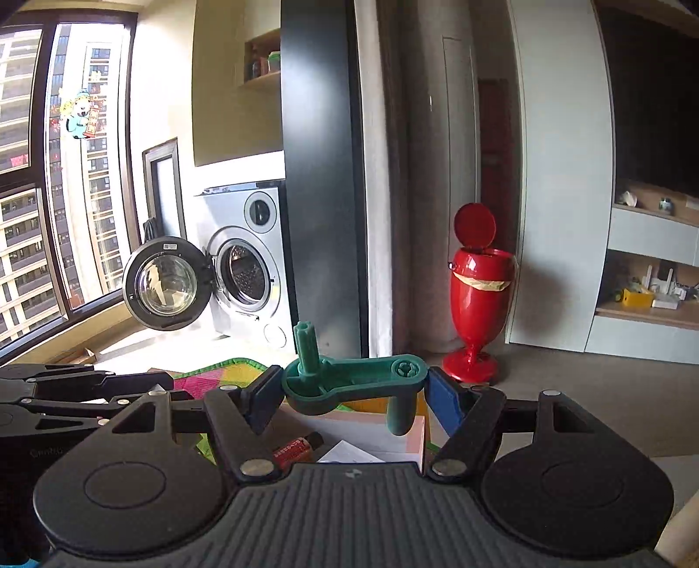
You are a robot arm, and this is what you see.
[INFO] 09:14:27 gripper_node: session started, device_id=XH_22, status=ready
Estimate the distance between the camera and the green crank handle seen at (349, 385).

roughly 0.13 m

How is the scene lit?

Bright daylight comes in through the window on the left.

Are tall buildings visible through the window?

Yes, tall buildings can be seen outside the window.

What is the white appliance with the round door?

A front-loading washing machine

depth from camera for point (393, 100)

roughly 1.06 m

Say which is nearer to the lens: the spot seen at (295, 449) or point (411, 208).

the spot seen at (295, 449)

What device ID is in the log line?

The device ID in the log line is XH_22.

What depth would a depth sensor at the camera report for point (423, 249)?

roughly 1.38 m

